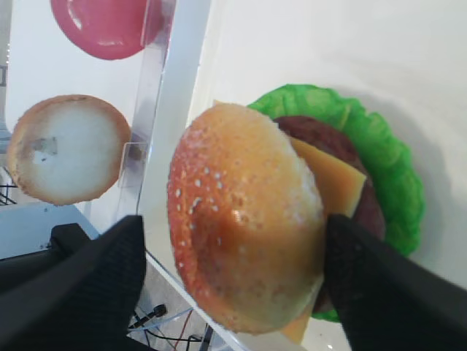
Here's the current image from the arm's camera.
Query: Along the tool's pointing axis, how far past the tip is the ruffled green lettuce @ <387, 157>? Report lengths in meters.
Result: 0.037 meters
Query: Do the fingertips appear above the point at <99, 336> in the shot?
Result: yes
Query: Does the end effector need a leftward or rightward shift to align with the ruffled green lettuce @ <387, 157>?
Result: right
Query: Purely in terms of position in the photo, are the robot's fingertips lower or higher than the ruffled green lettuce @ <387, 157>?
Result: lower
